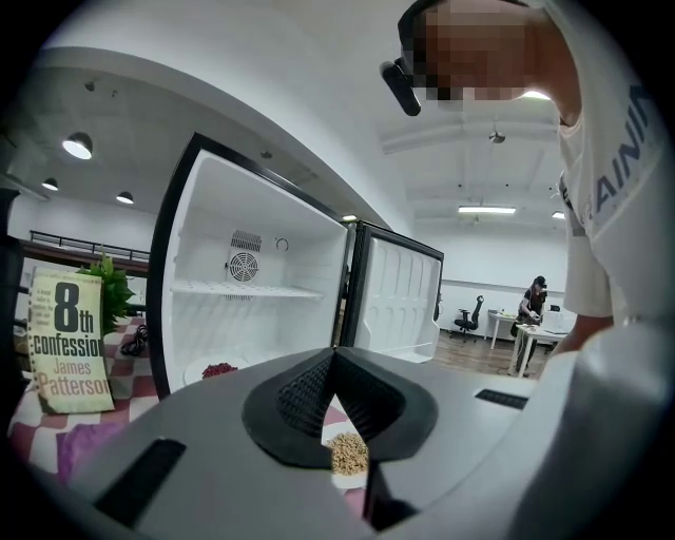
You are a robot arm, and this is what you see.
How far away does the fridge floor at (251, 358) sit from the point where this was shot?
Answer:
0.39 m
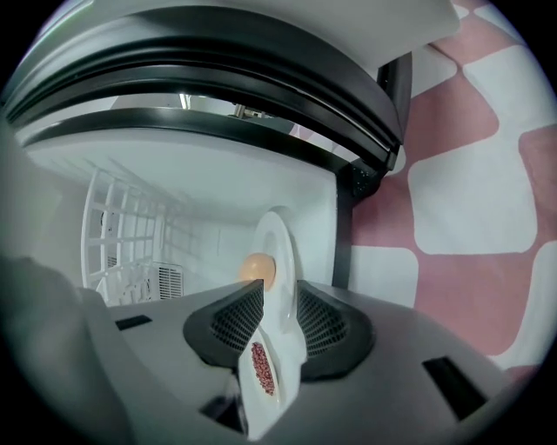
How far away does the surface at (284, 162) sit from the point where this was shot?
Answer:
0.09 m
